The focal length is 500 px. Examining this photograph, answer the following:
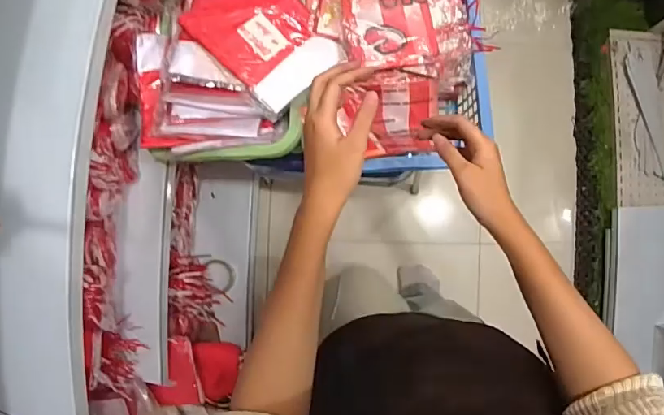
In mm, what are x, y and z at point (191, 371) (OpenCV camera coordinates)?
(-334, 394, 1103)

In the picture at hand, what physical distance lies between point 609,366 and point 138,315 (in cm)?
87.2

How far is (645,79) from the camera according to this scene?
49.34 inches

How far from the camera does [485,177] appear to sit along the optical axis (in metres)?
0.474

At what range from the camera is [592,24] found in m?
1.310

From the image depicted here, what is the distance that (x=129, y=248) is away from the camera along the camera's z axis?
0.991m

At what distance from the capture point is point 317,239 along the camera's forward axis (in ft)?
1.511

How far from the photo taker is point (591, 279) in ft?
4.255

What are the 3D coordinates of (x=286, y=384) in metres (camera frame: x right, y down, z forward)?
(-0.045, 0.164, 0.440)

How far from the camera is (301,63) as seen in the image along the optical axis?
770mm

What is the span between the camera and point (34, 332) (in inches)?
25.00

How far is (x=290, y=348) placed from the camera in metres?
0.446

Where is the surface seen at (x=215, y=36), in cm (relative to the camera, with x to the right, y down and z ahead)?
(-19.5, -27.0, 76.4)
